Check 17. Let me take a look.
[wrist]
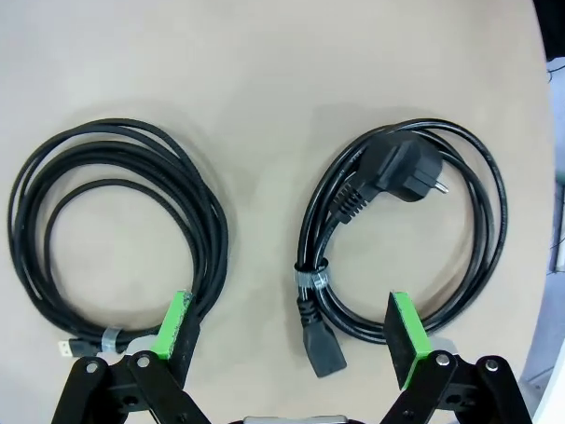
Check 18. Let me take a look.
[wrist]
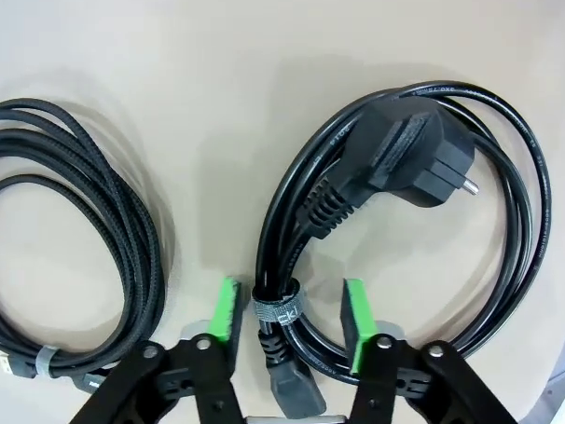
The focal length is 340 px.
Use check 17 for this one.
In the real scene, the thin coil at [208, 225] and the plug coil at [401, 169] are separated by 11.1 centimeters, point to point.
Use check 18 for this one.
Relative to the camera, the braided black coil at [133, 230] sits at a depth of 12.9 centimeters.
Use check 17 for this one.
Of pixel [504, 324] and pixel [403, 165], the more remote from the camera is pixel [504, 324].
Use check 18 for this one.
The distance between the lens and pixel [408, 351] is 9.8 centimeters.
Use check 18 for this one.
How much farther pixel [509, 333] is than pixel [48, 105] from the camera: 7.0 centimeters.
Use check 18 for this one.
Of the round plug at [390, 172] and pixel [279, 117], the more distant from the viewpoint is pixel [279, 117].
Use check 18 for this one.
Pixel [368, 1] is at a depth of 11.9 centimeters.
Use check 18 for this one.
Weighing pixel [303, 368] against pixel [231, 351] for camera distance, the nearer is pixel [231, 351].
